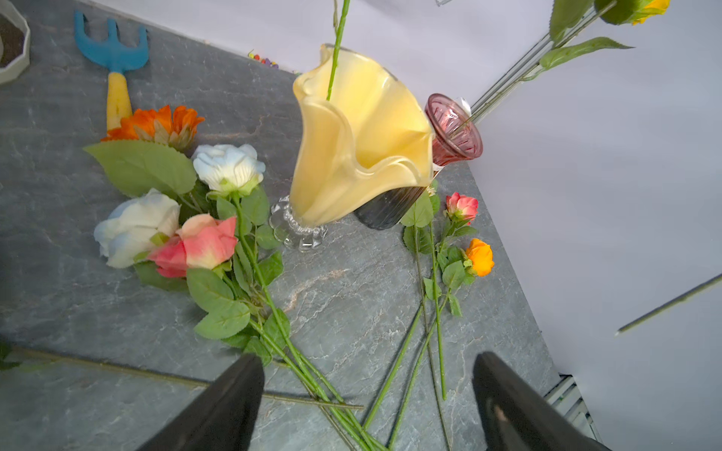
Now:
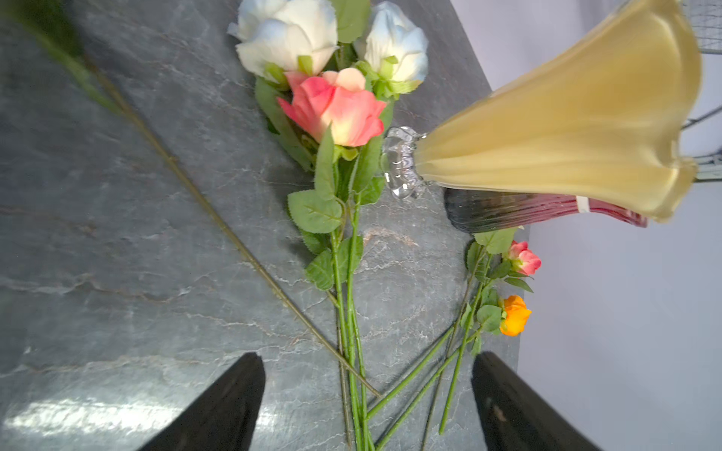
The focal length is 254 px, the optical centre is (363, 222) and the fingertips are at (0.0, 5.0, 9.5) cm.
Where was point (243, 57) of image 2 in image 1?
[115, 265]
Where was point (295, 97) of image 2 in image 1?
[161, 265]
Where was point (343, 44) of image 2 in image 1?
[190, 191]
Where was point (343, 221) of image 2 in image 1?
[256, 308]
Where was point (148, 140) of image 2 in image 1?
[80, 363]
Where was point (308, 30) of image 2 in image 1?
[144, 222]
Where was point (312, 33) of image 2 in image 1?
[148, 220]
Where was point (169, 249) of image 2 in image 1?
[132, 419]
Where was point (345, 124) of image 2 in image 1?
[208, 254]
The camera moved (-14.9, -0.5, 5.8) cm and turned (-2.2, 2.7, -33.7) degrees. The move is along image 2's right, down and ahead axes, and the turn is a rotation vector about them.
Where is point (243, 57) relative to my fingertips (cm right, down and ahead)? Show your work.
In image 1: (115, 265)
Lens distortion: small
Without the rotation = (115, 265) rotated by (2.2, -2.7, 33.7) degrees = (111, 102)
Shift in x = 111 - 243 = -132 px
Pixels from centre = 111 - 363 = -252 px
Depth = (focal length * move right - pixels from centre * move ahead) / shift = (254 * (-14.9) - (-252) * 5.8) / (-132) = (-3784.6 - (-1461.6)) / (-132) = -2323 / (-132) = 17.6 cm
Right of the camera ~ -8.4 cm
Down from the camera ~ -10.7 cm
Offset = (right, down, depth) - fingertips = (-8.4, -10.7, 17.6) - (0.0, 5.0, 9.5) = (-8.4, -15.7, 8.1) cm
Would closing now pinch that exact spot? no
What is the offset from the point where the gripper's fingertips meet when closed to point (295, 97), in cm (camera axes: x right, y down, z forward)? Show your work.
In image 1: (161, 265)
Lens distortion: small
Without the rotation = (161, 265) rotated by (2.2, -2.7, 33.7) degrees = (154, 129)
Shift in x = 154 - 295 = -141 px
Pixels from centre = 154 - 363 = -209 px
Depth = (focal length * move right - pixels from centre * move ahead) / shift = (254 * (-14.9) - (-209) * 5.8) / (-141) = (-3784.6 - (-1212.2)) / (-141) = -2572.4 / (-141) = 18.2 cm
Right of the camera ~ -4.9 cm
Down from the camera ~ -8.4 cm
Offset = (right, down, depth) - fingertips = (-4.9, -8.4, 18.2) - (0.0, 5.0, 9.5) = (-4.9, -13.4, 8.7) cm
Would closing now pinch that exact spot? no
